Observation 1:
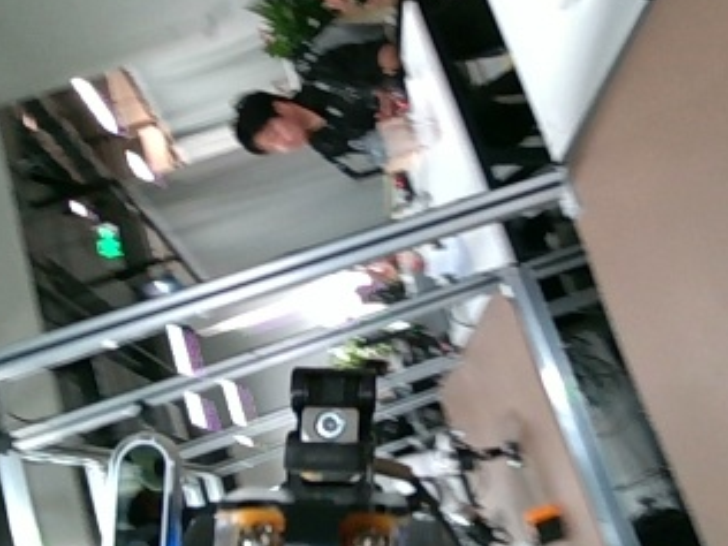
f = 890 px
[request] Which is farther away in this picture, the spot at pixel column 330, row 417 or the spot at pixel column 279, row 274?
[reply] Of the spot at pixel column 330, row 417 and the spot at pixel column 279, row 274, the one with the larger depth is the spot at pixel column 279, row 274.
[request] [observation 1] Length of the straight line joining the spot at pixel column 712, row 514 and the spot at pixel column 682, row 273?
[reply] The spot at pixel column 712, row 514 and the spot at pixel column 682, row 273 are 36.8 cm apart.
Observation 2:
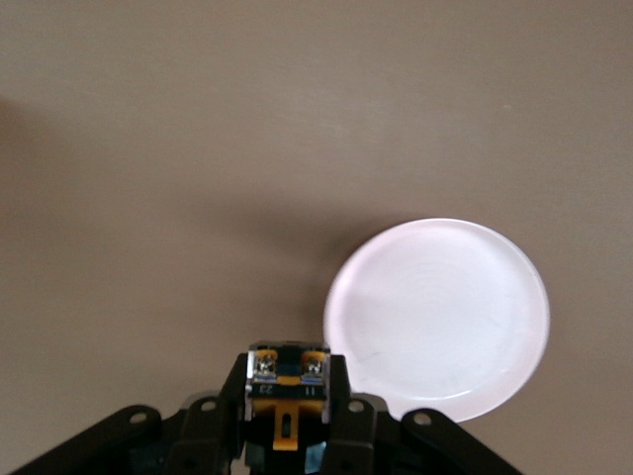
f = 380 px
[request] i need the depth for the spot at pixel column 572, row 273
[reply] The spot at pixel column 572, row 273 is at a depth of 32.9 cm.
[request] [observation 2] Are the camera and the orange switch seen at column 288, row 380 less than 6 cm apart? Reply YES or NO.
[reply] NO
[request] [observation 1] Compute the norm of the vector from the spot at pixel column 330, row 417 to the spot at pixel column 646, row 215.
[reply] From the spot at pixel column 330, row 417 to the spot at pixel column 646, row 215 it is 99.9 cm.
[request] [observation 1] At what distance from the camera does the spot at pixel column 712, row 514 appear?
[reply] The depth of the spot at pixel column 712, row 514 is 118.3 cm.
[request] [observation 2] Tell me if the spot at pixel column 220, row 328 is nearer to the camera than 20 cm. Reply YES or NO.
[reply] NO
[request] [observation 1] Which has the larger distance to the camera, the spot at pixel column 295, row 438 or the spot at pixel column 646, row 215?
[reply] Of the spot at pixel column 295, row 438 and the spot at pixel column 646, row 215, the camera is farther from the spot at pixel column 646, row 215.
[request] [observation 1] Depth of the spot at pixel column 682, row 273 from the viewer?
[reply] From the look of it, the spot at pixel column 682, row 273 is 103.3 cm from the camera.
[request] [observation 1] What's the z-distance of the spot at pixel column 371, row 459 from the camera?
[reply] The estimated depth of the spot at pixel column 371, row 459 from the camera is 15.8 cm.
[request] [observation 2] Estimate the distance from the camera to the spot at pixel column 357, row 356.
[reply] Seen from the camera, the spot at pixel column 357, row 356 lies at a depth of 34.9 cm.
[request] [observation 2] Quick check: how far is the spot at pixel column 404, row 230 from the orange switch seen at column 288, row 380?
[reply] The spot at pixel column 404, row 230 and the orange switch seen at column 288, row 380 sit about 22.1 cm from each other.
